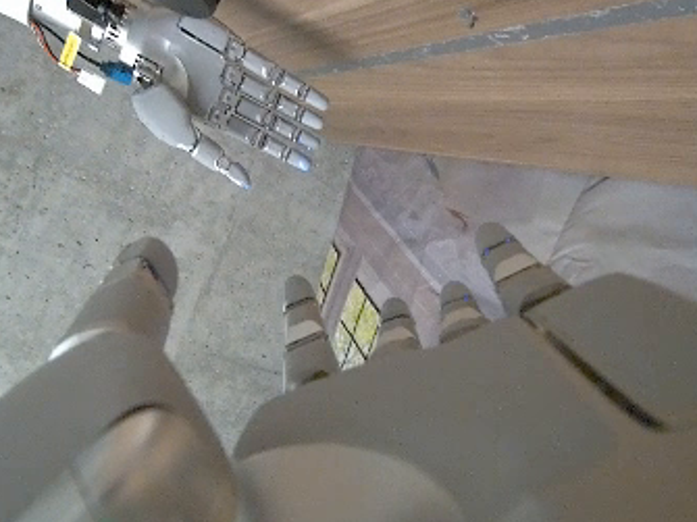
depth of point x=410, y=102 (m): 0.569
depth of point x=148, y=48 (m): 0.392
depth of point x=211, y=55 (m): 0.414
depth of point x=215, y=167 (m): 0.420
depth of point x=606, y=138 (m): 0.446
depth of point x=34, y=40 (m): 0.674
